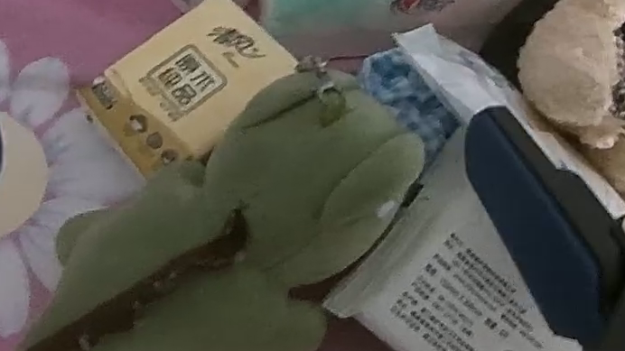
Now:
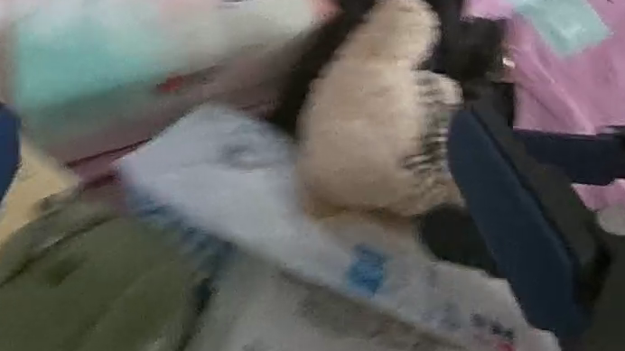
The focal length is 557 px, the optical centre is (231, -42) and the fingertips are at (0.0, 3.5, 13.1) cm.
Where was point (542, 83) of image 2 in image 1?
out of view
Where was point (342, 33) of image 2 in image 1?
out of view
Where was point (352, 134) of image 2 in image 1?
[570, 62]
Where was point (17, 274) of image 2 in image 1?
[274, 117]
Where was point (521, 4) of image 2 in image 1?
out of view
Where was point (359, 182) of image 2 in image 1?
[571, 106]
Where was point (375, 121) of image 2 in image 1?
[587, 57]
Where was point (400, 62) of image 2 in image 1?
[607, 21]
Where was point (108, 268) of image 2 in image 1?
[368, 124]
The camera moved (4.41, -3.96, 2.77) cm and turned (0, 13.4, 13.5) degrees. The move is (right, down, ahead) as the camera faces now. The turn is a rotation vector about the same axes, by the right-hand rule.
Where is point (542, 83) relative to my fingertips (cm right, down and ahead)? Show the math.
Match in image 1: out of view, so can't triangulate
Depth ≈ 23.8 cm
Right of the camera ≈ 15.3 cm
Down from the camera ≈ 6.2 cm
Offset = (right, down, depth) - fingertips = (15.3, 6.2, 23.8) - (0.0, 3.5, 13.1) = (15.3, 2.7, 10.7) cm
Between the fingers? no
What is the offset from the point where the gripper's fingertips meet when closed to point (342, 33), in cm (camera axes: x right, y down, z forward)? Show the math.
Match in image 1: out of view, so can't triangulate
Depth ≈ 20.6 cm
Right of the camera ≈ 4.2 cm
Down from the camera ≈ 2.9 cm
Offset = (right, down, depth) - fingertips = (4.2, 2.9, 20.6) - (0.0, 3.5, 13.1) = (4.2, -0.6, 7.5) cm
Between the fingers? no
